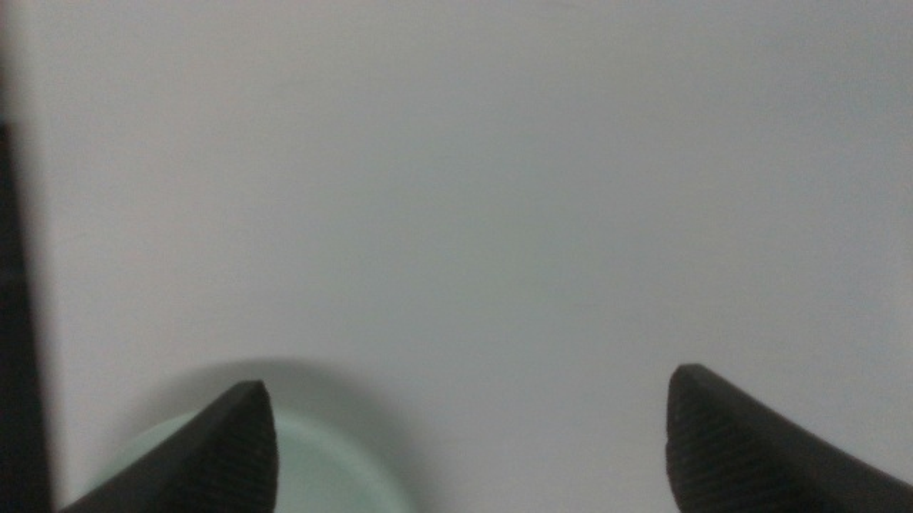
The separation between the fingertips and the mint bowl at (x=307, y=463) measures 0.237 meters.
